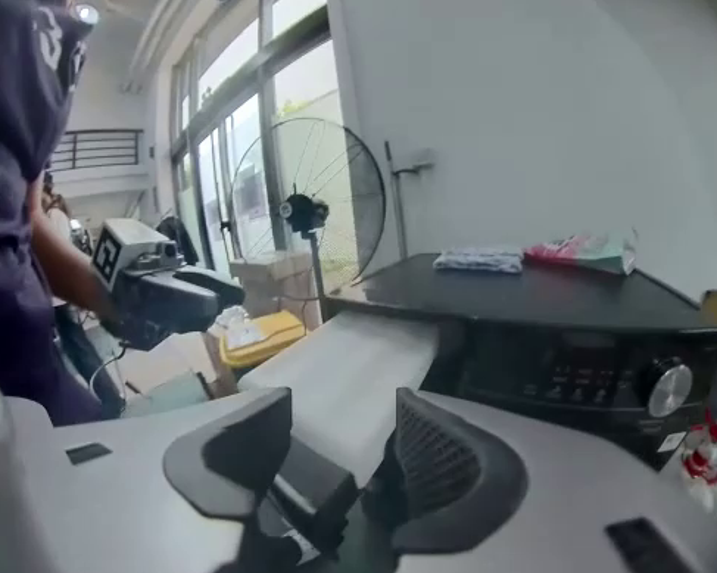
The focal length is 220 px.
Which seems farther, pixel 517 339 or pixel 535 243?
pixel 535 243

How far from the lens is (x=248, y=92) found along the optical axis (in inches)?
63.71

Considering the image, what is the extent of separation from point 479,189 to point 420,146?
32.5 centimetres

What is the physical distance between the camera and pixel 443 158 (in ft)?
2.849

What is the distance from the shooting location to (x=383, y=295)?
0.373 metres

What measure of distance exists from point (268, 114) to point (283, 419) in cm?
234.0

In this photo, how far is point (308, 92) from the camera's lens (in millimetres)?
1393

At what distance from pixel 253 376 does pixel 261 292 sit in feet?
4.318

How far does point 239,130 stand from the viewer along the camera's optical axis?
6.103ft

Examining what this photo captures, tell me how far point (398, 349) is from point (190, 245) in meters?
3.401

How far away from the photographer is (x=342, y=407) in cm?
19.6

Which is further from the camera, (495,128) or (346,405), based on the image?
(495,128)

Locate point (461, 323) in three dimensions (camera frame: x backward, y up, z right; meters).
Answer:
(-0.258, -0.045, 0.125)

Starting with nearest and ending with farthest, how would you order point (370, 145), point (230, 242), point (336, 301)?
point (336, 301) → point (370, 145) → point (230, 242)

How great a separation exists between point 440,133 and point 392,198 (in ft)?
1.210

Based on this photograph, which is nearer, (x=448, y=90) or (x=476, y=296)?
(x=476, y=296)

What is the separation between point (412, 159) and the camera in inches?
36.61

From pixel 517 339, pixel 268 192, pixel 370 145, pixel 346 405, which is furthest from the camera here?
pixel 268 192

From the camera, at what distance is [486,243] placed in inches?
35.22

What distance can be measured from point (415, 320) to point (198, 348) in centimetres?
224.5

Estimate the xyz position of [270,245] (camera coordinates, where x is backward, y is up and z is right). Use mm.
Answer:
(-2017, 396, -847)

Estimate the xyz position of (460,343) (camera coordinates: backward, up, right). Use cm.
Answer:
(-26.3, -7.1, 12.6)

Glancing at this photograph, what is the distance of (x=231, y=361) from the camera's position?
768 mm
